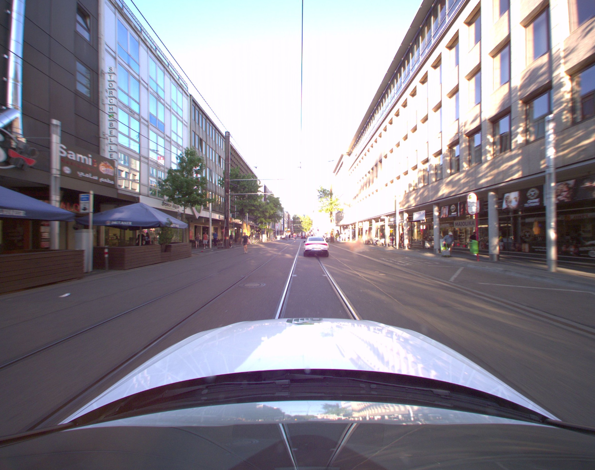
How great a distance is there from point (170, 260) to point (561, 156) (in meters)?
18.7

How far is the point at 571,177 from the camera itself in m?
9.78

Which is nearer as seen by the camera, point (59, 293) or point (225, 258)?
point (59, 293)

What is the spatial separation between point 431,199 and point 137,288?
18.6 metres

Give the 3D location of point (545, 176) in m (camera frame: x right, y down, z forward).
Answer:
(9.52, -2.20, 8.69)

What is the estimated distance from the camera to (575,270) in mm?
8594

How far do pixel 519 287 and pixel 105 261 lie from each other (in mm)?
14818

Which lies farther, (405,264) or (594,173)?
(405,264)

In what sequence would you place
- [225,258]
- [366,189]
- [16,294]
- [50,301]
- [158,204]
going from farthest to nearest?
[366,189] > [158,204] > [225,258] > [16,294] > [50,301]

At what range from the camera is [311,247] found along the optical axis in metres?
15.1

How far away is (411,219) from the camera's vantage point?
2404 centimetres

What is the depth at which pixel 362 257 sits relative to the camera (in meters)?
16.4

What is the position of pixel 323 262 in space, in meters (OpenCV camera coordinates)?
(1.21, 1.60, 12.45)

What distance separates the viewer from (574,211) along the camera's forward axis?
44.3ft

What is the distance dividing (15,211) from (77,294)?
2984 millimetres

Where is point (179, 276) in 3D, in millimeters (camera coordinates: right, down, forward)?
(-4634, 1594, 8450)

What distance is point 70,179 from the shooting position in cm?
1010

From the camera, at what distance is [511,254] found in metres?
14.3

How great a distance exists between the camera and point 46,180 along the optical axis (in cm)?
918

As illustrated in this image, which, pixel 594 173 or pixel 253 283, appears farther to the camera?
pixel 594 173

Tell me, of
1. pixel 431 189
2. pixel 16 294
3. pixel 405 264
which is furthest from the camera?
pixel 431 189

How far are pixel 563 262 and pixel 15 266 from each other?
68.7 ft

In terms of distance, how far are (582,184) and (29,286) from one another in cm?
1837
